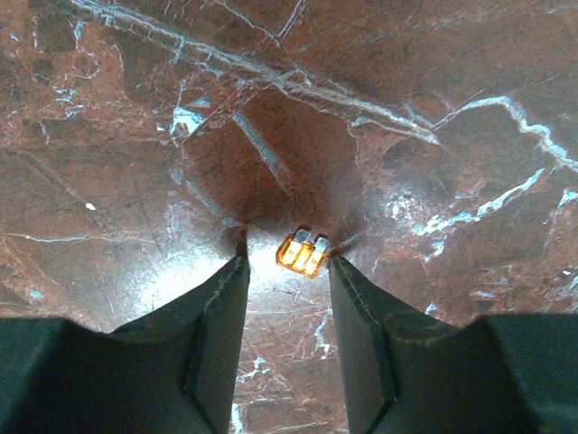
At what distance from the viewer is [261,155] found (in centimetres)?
12.9

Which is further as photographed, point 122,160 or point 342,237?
point 342,237

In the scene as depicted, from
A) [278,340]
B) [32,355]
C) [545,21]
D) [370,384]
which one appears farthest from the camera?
[278,340]

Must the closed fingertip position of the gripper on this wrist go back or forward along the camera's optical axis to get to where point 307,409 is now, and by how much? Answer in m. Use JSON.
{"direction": "forward", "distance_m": 0.047}

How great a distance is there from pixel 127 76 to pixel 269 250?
81 mm

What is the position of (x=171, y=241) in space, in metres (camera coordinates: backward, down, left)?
(-0.143, 0.009, 0.049)

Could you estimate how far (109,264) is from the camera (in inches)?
5.76

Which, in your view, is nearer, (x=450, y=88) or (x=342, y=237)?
(x=450, y=88)

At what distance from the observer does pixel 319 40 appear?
0.11 meters

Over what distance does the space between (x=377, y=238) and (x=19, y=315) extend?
0.16 metres

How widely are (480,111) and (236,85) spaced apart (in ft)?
0.29

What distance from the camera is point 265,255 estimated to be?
0.488 ft

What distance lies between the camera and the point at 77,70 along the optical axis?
0.11 metres

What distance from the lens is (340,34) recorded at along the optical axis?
11.3 centimetres

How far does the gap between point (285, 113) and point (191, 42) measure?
37 mm

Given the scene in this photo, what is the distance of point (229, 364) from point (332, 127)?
8.5 cm

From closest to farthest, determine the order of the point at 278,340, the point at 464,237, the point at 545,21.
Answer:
the point at 545,21
the point at 464,237
the point at 278,340

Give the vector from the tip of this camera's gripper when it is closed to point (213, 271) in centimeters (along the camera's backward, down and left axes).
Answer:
(-0.2, 0.4, 2.8)

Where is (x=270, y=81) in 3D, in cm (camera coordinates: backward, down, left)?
(-11.8, -4.6, 0.7)

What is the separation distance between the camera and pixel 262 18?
0.11m

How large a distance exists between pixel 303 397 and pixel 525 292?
124 mm

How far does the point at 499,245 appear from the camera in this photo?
153 mm

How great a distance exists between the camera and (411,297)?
0.537 feet

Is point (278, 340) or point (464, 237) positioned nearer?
point (464, 237)

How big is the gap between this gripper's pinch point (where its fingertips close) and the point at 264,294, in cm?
1.9

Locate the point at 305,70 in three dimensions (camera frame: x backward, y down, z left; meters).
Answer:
(-0.117, -0.050, -0.005)

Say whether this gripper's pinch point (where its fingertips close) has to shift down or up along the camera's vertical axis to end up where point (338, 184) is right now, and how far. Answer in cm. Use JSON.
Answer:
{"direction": "up", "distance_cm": 3.1}
